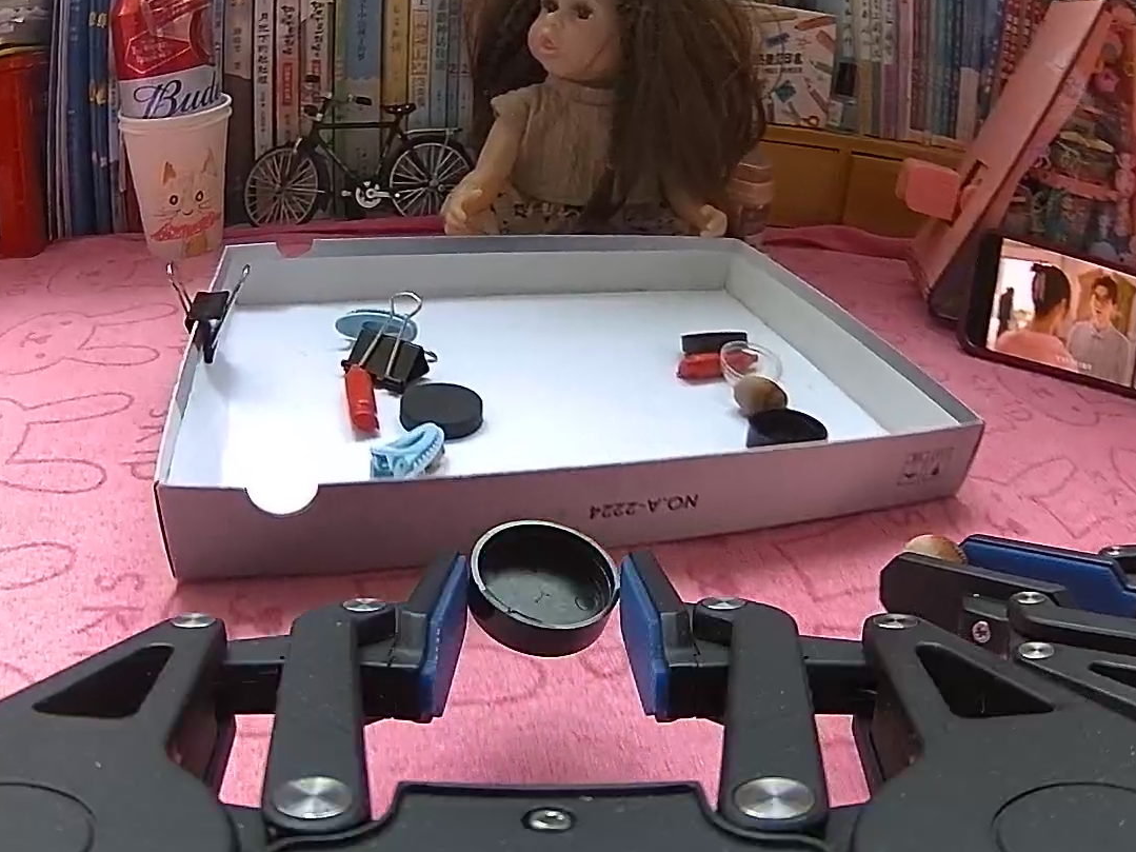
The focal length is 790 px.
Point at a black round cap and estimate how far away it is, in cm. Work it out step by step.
Location: (451, 408)
Opposite edges: (400, 411), (482, 411)
Span in the image = 482 - 400 = 82 px
Physical span ≈ 3.2 cm
Distance from the camera = focal length · physical span / span in the image = 790 · 3.2 / 82 = 30.8 cm
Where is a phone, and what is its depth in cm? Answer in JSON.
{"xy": [1107, 328], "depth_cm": 41.1}
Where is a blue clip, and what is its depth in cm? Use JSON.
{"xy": [404, 455], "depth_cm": 26.6}
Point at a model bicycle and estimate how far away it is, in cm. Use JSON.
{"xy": [299, 180], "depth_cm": 53.3}
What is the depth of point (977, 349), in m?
0.43
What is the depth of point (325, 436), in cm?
29.3
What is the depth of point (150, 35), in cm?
39.6
